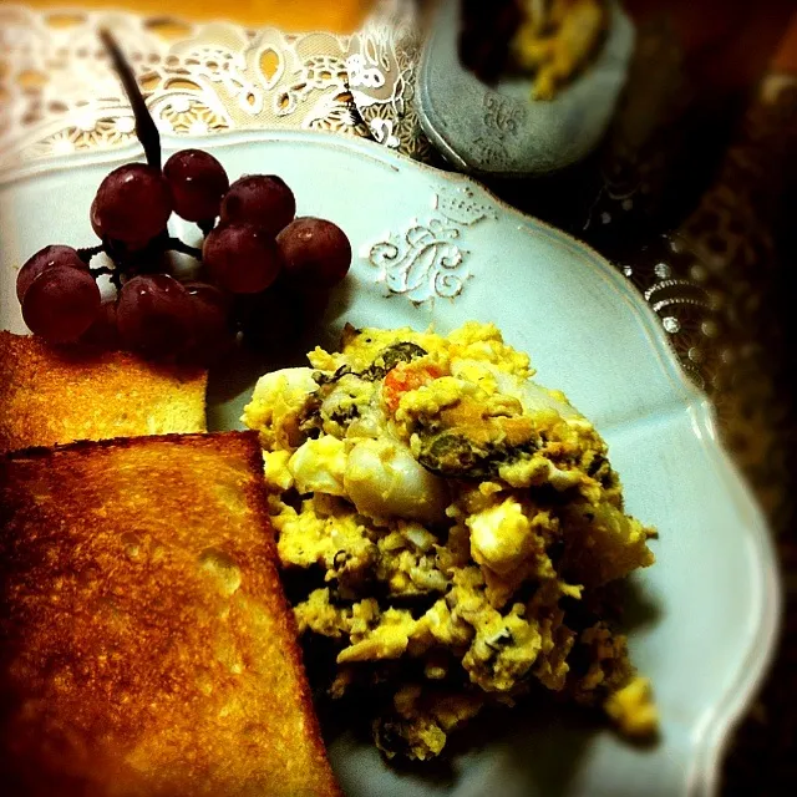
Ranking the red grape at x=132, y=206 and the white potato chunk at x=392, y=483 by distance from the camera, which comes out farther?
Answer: red grape
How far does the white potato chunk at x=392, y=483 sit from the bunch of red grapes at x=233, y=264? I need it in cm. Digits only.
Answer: 9.5
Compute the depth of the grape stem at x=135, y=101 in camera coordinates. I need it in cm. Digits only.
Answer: 32.4
